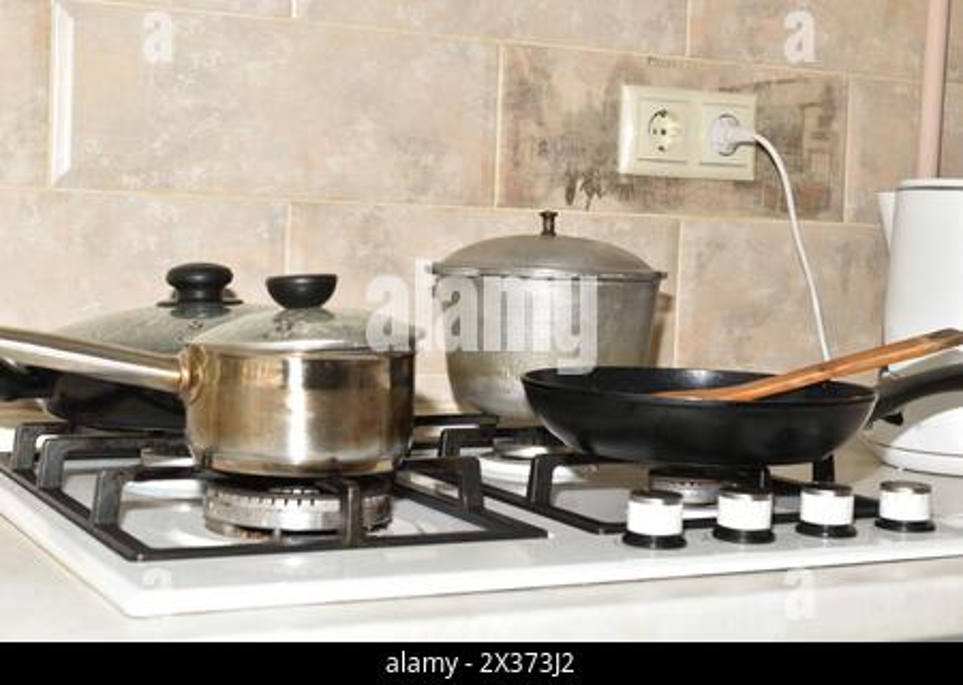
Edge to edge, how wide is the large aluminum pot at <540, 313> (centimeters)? 19.9 centimeters
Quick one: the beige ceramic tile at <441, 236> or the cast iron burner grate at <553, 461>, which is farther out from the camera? The beige ceramic tile
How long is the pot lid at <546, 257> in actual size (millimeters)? 203 millimeters
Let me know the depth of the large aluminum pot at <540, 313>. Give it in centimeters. 196.8 centimeters
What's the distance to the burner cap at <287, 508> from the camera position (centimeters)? 163.9 centimeters
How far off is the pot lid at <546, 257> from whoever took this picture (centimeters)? 197.3 centimeters
